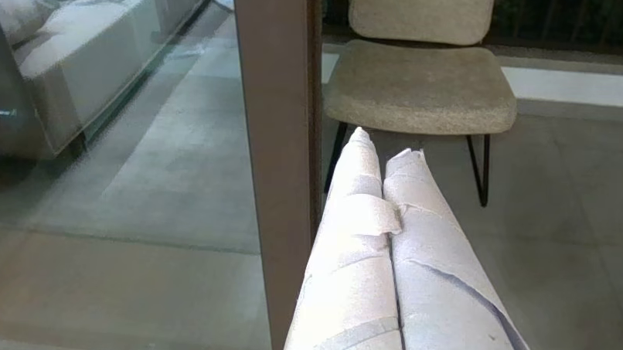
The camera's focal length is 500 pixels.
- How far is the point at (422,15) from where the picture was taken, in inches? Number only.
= 73.2
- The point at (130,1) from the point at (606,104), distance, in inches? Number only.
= 82.6
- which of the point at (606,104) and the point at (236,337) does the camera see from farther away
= point at (606,104)
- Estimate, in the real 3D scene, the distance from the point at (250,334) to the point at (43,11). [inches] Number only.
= 25.9
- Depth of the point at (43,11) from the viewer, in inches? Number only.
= 24.5
